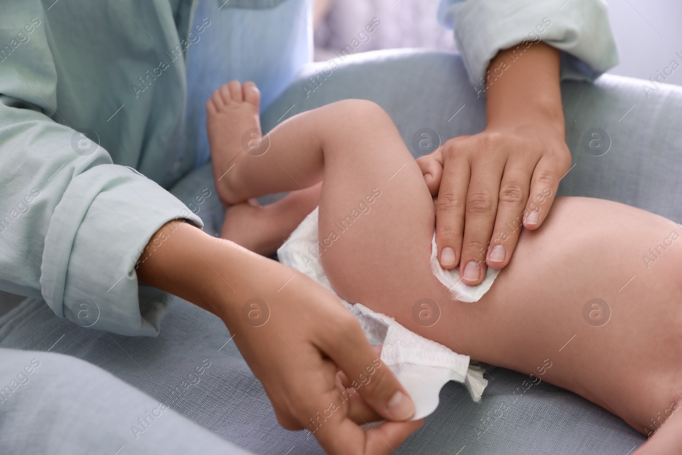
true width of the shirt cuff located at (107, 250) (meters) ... 0.118
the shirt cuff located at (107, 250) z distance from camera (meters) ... 0.488
